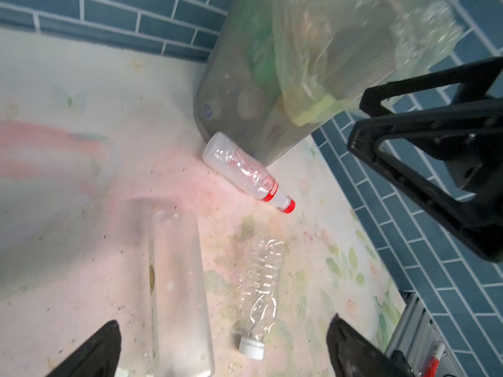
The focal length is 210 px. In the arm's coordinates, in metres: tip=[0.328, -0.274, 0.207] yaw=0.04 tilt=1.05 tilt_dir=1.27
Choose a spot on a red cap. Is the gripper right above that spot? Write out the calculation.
Red cap: at (290, 206)
Where the gripper would land: (136, 329)
Offset right in the image ≈ 0.252 m
Offset up in the image ≈ 0.197 m
Image right, in the arm's axes = (cos(yaw), sin(yaw)) = (cos(0.04), sin(0.04)) = (0.999, 0.040)
Image up, in the arm's axes = (-sin(yaw), cos(yaw)) = (-0.040, 0.999)
Move = offset right × image right + offset up × image up = 0.252 × (0.999, 0.040) + 0.197 × (-0.040, 0.999) = (0.244, 0.207) m
Goal = tip + move = (0.328, -0.274) + (0.244, 0.207) = (0.572, -0.067) m
Length of the move = √(0.244² + 0.207²) = 0.320 m
Lined up (within 0.02 m)? 0.320 ≥ 0.02, so no
